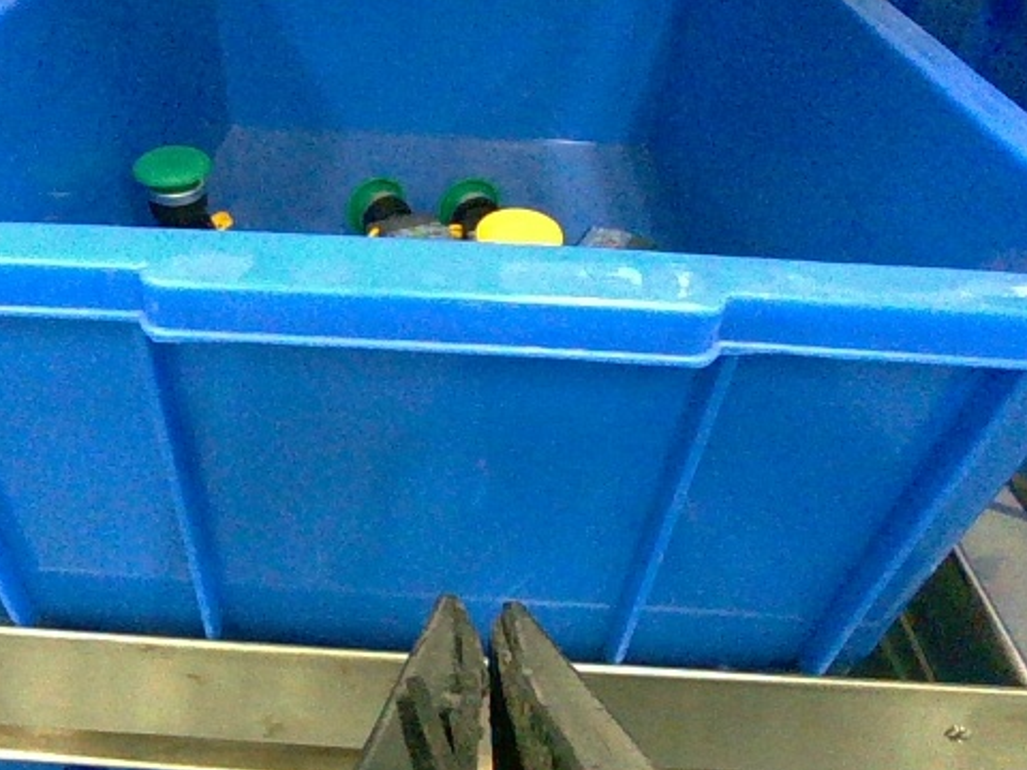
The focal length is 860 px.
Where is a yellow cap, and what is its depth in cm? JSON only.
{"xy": [510, 223], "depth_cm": 40.6}
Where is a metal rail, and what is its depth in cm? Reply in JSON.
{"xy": [724, 713], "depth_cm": 26.9}
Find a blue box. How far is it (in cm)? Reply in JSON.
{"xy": [709, 448], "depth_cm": 21.5}
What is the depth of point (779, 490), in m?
0.228
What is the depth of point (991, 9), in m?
0.439
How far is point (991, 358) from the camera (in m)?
0.182
